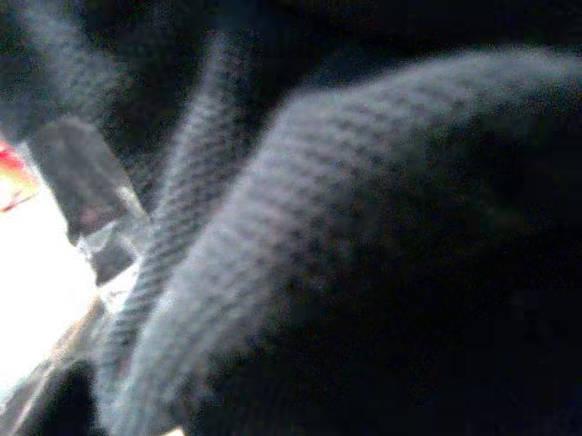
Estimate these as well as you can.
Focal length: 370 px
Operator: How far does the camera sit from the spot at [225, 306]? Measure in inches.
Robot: 2.8
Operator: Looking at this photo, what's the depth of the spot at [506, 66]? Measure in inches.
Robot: 2.6
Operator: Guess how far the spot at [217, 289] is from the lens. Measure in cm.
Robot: 7.1
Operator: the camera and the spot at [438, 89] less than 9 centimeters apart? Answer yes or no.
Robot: yes
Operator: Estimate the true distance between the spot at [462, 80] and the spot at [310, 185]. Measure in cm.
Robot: 3.4
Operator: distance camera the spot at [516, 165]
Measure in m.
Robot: 0.071
